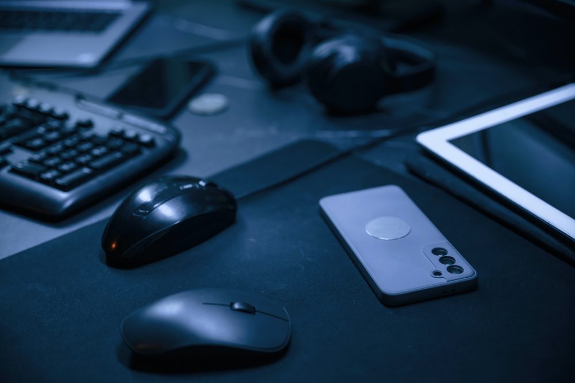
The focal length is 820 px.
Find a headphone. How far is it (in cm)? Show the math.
Pixel: (337, 61)
Edges: (249, 44), (432, 79)
Span in pixels = √((432 - 249)² + (79 - 44)²) = 186 px
Actual span ≈ 17.7 cm
Distance = focal length × actual span / span in pixels = 820 × 17.7 / 186 = 78.0 cm
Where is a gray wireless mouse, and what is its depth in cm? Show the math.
Pixel: (207, 324)
Edges: (121, 328), (290, 322)
Span in pixels = √((290 - 121)² + (328 - 322)²) = 169 px
Actual span ≈ 10.7 cm
Distance = focal length × actual span / span in pixels = 820 × 10.7 / 169 = 51.9 cm
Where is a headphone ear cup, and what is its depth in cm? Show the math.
Pixel: (349, 73)
Edges: (309, 85), (388, 61)
Span in pixels = √((388 - 309)² + (85 - 61)²) = 83 px
Actual span ≈ 7.8 cm
Distance = focal length × actual span / span in pixels = 820 × 7.8 / 83 = 77.1 cm
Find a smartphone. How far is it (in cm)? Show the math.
Pixel: (397, 246)
Edges: (330, 195), (460, 292)
Span in pixels = √((460 - 330)² + (292 - 195)²) = 162 px
Actual span ≈ 11.7 cm
Distance = focal length × actual span / span in pixels = 820 × 11.7 / 162 = 59.2 cm
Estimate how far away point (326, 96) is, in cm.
76.8
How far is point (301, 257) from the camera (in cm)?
59.9
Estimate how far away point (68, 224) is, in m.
0.642
